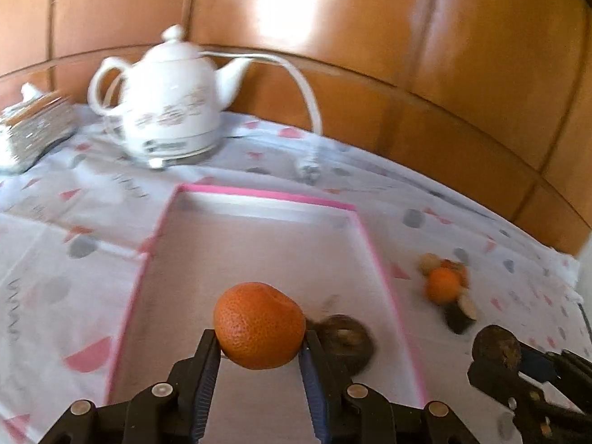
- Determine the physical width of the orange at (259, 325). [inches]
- 1.4 in
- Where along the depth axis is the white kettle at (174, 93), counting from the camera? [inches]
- 11.0 in
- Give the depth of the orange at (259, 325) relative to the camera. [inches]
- 4.0 in
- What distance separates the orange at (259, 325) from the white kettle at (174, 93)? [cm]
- 30.9 cm
